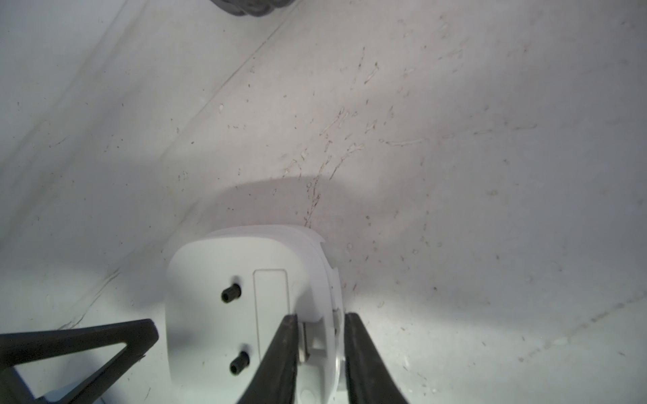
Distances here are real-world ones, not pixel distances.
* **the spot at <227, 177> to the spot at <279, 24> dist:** 9.8 centimeters
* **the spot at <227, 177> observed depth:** 15.5 centimeters
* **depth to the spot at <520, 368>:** 10.4 centimeters
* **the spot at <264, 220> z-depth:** 14.6 centimeters
